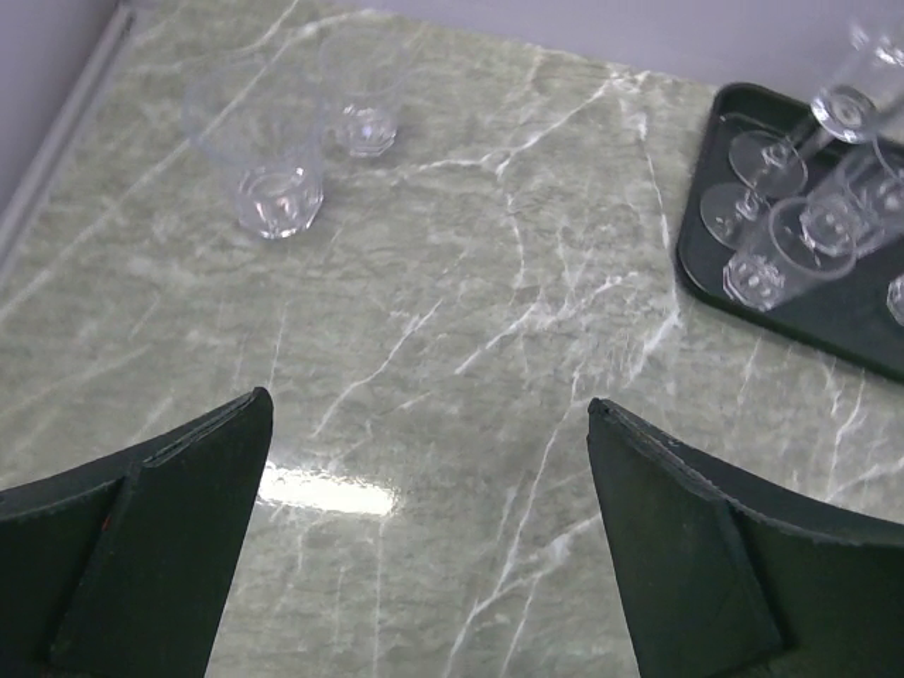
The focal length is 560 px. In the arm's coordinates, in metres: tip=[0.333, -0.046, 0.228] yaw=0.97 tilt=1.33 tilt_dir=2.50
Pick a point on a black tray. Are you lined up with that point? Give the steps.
Black tray: pixel (842, 318)
Going straight down, the gripper lands at: (392, 517)
Error right in the picture ≈ 0.351 m
Error up in the picture ≈ 0.162 m
Picture right, in the arm's axes = (cos(yaw), sin(yaw)) = (cos(0.97), sin(0.97)) = (0.565, 0.825)
Picture up, in the arm's axes = (-sin(yaw), cos(yaw)) = (-0.825, 0.565)
Move = error right × picture right + error up × picture up = 0.351 × (0.565, 0.825) + 0.162 × (-0.825, 0.565) = (0.065, 0.381) m
New position = tip + move = (0.333, -0.046) + (0.065, 0.381) = (0.398, 0.335) m
Length of the move = √(0.065² + 0.381²) = 0.387 m
Lined up (within 0.02 m)? 0.387 ≥ 0.02, so no
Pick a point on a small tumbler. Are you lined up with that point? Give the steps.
Small tumbler: pixel (252, 113)
Going straight down, the gripper lands at: (392, 517)
Error right in the picture ≈ -0.131 m
Error up in the picture ≈ 0.308 m
Picture right, in the arm's axes = (cos(yaw), sin(yaw)) = (cos(0.97), sin(0.97)) = (0.565, 0.825)
Picture up, in the arm's axes = (-sin(yaw), cos(yaw)) = (-0.825, 0.565)
Move = error right × picture right + error up × picture up = -0.131 × (0.565, 0.825) + 0.308 × (-0.825, 0.565) = (-0.328, 0.066) m
New position = tip + move = (0.333, -0.046) + (-0.328, 0.066) = (0.005, 0.020) m
Length of the move = √((-0.328)² + 0.066²) = 0.335 m
Lined up (within 0.02 m)? 0.335 ≥ 0.02, so no
